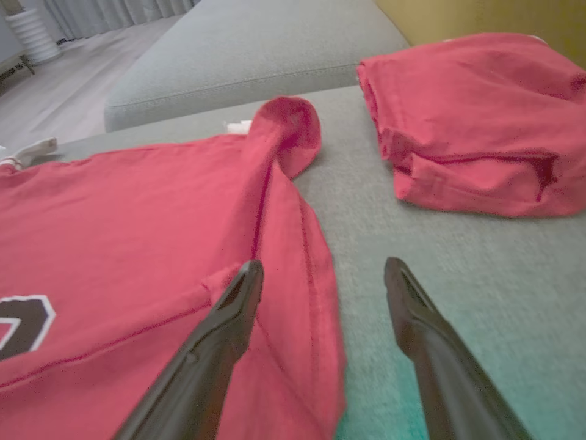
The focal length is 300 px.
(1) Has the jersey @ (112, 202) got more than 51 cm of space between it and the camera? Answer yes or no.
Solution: No.
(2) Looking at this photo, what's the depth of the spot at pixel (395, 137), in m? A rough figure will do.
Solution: 0.17 m.
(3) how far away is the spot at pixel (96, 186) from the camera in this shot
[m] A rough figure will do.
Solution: 0.23 m.
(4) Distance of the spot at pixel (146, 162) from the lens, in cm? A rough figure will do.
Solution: 23 cm.
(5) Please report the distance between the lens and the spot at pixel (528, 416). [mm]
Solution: 86 mm.
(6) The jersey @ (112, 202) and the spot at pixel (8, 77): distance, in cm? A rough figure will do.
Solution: 338 cm.
